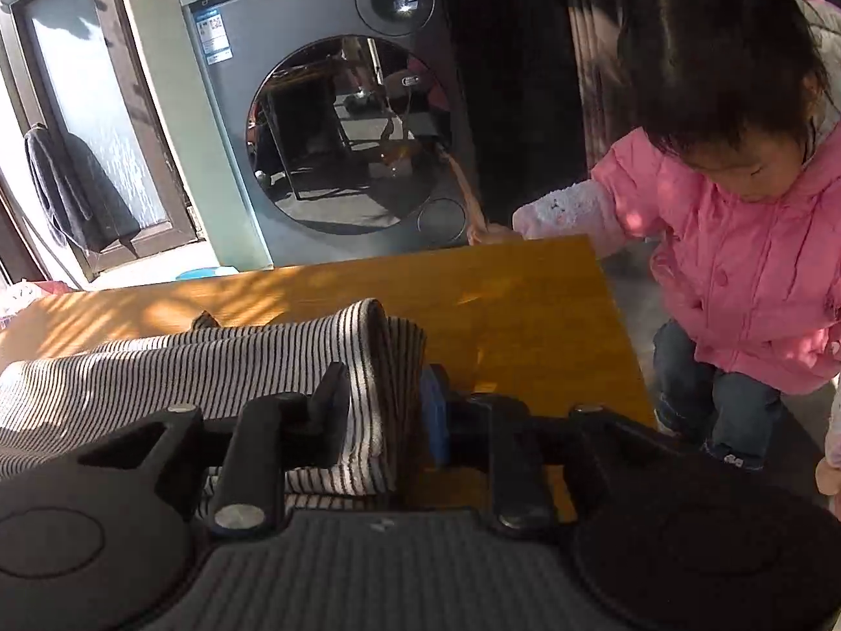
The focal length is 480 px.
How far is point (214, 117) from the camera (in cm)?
114.7
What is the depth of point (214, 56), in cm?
104.3
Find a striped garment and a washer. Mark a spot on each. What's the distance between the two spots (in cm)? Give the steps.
Striped garment: pixel (48, 407), depth ~ 19.6 cm
Washer: pixel (329, 67), depth ~ 109.6 cm
Difference across the image ~ 54.3 cm
Depth difference = 109.6 - 19.6 = 90.0 cm
Distance = sqrt(difference across the image**2 + depth difference**2) = sqrt(54.3**2 + 90.0**2) = 105.1 cm
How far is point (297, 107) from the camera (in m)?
1.133
